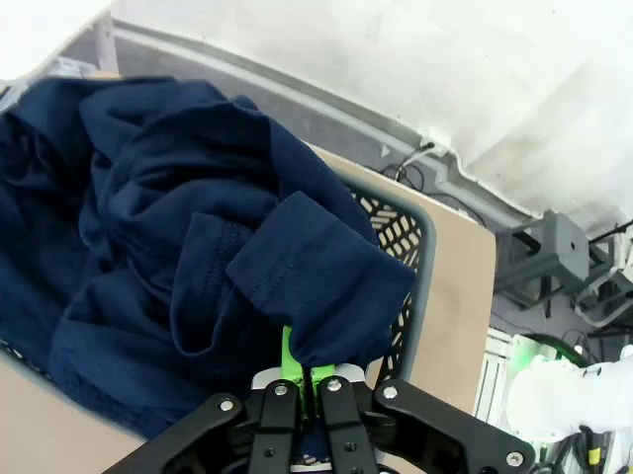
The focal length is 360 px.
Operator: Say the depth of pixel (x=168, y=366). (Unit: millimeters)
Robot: ~138 mm
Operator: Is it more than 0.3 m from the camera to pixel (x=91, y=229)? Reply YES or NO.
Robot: NO
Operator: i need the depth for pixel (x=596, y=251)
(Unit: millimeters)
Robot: ~1672 mm
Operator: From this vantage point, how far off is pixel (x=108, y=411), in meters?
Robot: ~0.144 m
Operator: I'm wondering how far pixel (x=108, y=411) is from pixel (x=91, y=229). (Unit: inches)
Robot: ~4.1 in
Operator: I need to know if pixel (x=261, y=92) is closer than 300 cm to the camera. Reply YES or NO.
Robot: YES
